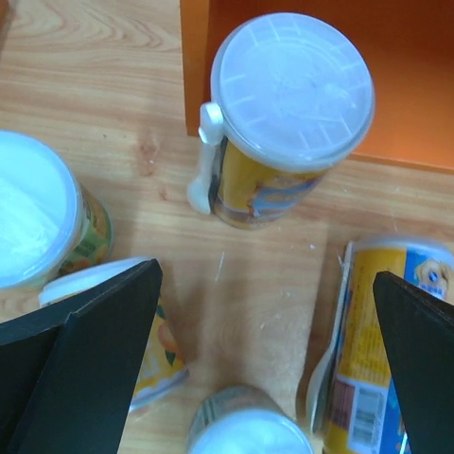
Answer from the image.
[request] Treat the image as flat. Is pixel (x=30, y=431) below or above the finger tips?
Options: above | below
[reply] below
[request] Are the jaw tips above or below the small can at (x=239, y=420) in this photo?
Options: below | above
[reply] above
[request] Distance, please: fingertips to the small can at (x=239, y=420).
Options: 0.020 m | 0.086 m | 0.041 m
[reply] 0.086 m
